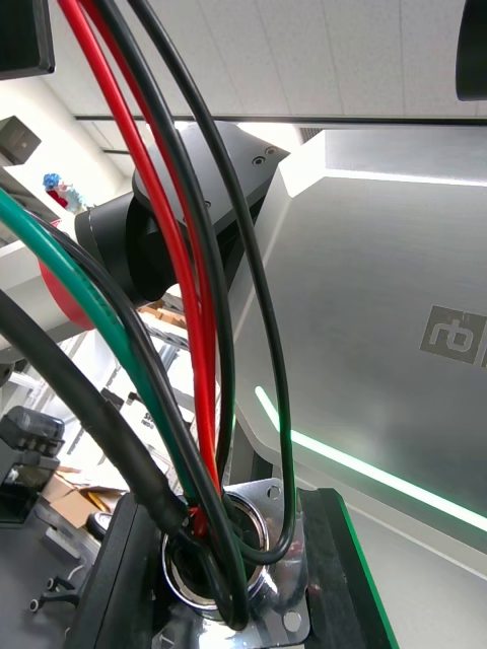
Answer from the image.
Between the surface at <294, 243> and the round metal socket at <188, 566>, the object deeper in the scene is the surface at <294, 243>.
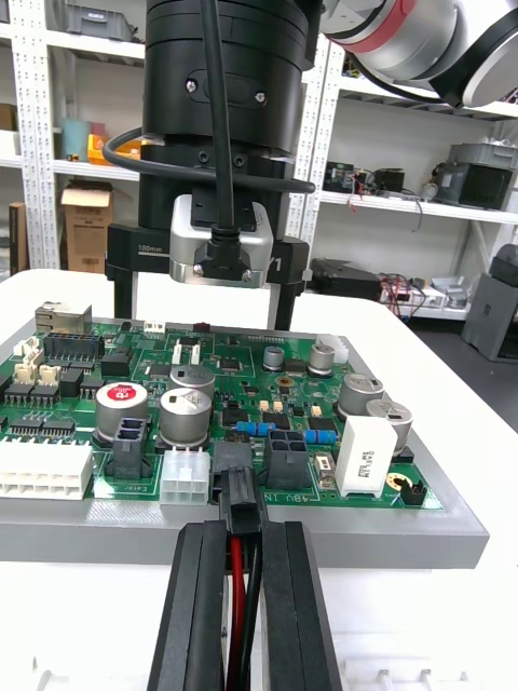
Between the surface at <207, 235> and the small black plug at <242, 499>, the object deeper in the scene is the surface at <207, 235>.
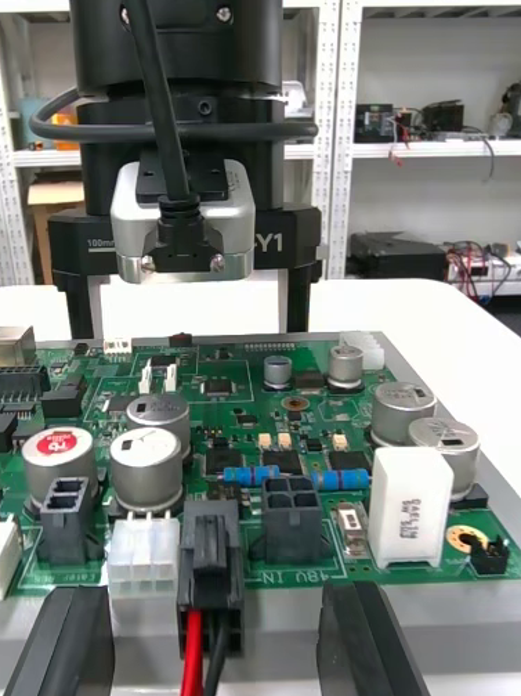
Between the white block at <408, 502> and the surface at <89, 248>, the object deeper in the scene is the surface at <89, 248>.
